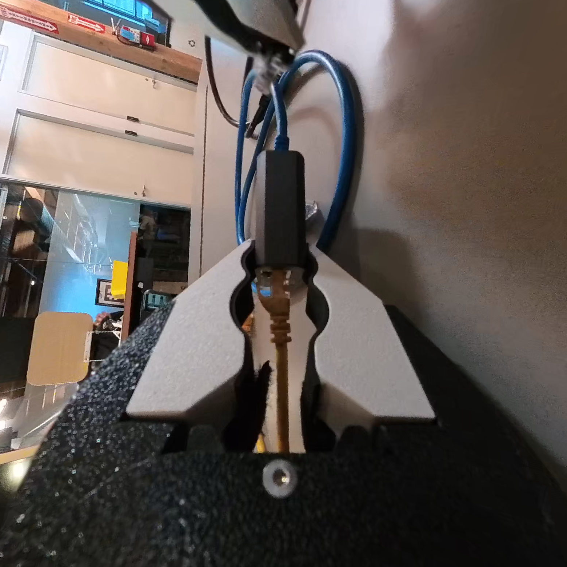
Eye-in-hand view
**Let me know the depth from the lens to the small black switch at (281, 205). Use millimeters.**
119 mm

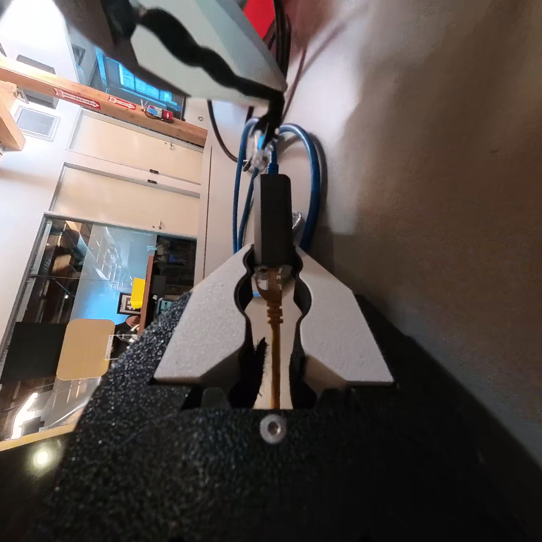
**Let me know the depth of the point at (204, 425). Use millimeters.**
50 mm

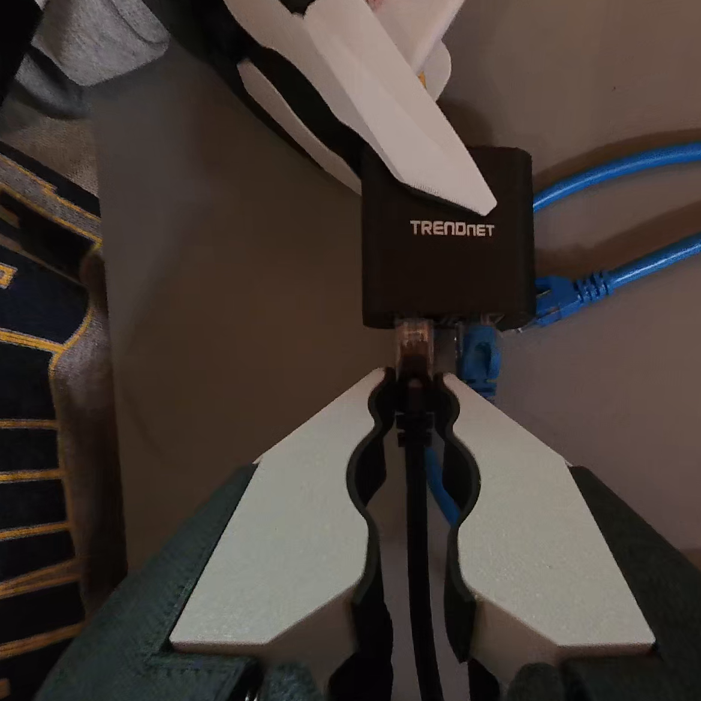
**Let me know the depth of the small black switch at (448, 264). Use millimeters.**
140 mm

